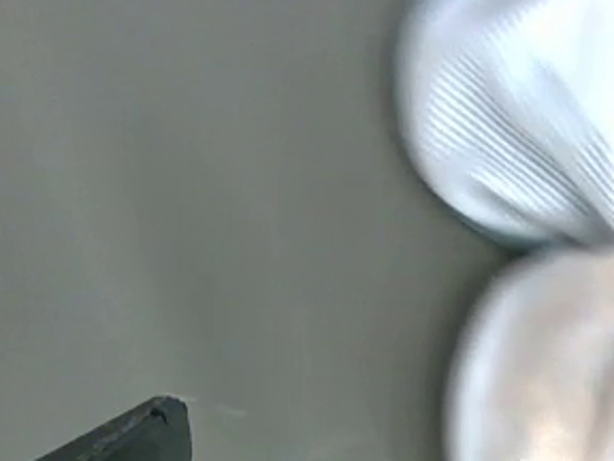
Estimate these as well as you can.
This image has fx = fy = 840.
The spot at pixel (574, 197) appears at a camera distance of thirty-six centimetres.
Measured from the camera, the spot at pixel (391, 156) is thirty-eight centimetres away.
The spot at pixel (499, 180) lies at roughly thirty-six centimetres from the camera.
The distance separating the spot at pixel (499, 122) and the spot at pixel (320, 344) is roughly twelve centimetres.
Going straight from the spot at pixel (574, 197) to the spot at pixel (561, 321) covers six centimetres.
